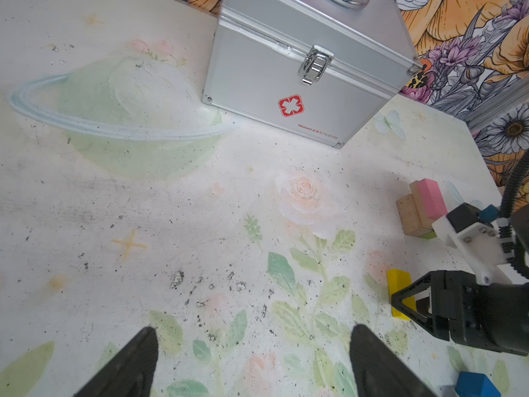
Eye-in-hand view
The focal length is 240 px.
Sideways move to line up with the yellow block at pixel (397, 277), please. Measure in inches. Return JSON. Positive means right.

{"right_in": 8.3}

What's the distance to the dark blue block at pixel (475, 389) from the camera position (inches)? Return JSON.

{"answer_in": 11.9}

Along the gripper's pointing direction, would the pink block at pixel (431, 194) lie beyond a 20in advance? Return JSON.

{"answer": false}

